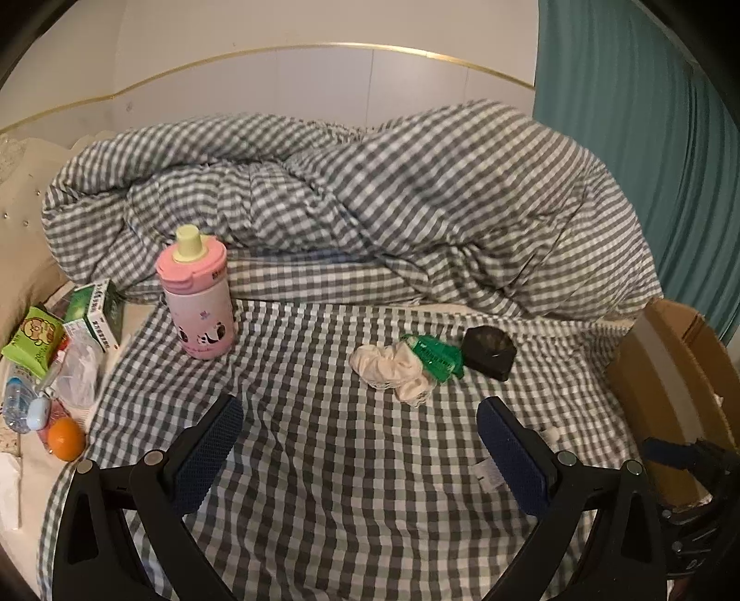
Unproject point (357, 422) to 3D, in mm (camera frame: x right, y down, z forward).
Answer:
(-1, 104, 268)

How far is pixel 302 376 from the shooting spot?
310mm

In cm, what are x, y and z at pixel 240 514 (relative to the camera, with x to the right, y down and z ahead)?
(-9.6, 16.1, 17.6)

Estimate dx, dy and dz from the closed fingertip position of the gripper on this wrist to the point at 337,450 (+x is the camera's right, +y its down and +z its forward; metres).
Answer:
(-0.020, 0.089, 0.113)

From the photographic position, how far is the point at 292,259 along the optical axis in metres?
0.373

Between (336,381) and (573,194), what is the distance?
482mm

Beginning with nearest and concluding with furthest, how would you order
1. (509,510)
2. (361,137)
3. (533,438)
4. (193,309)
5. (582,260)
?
(533,438) → (509,510) → (193,309) → (361,137) → (582,260)

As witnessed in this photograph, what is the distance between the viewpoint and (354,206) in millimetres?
325

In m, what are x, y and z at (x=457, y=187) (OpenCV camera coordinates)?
(0.125, -0.163, 0.320)

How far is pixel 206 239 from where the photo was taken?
0.287 meters

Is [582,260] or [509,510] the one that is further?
[582,260]

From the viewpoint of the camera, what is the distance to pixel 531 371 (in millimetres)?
327

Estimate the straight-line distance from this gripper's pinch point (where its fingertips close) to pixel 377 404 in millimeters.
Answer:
168

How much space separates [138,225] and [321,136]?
355 millimetres

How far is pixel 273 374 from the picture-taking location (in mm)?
309

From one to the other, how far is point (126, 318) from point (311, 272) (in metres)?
0.321

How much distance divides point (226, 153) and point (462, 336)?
0.444 meters

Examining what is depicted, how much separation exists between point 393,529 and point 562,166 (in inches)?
20.43

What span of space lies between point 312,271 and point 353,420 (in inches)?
8.11

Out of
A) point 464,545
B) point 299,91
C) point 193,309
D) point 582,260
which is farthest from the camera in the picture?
point 299,91

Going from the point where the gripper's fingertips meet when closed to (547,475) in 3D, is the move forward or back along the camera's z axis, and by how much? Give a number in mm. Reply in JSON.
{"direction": "back", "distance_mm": 72}

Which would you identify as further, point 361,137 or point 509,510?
point 361,137

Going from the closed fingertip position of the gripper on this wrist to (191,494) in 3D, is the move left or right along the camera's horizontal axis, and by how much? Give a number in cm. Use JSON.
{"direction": "left", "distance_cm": 5.0}

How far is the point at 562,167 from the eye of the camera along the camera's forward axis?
31.6 cm

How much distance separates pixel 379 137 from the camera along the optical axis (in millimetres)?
293

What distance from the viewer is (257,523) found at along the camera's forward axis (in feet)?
0.570

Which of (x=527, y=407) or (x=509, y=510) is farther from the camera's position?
(x=527, y=407)
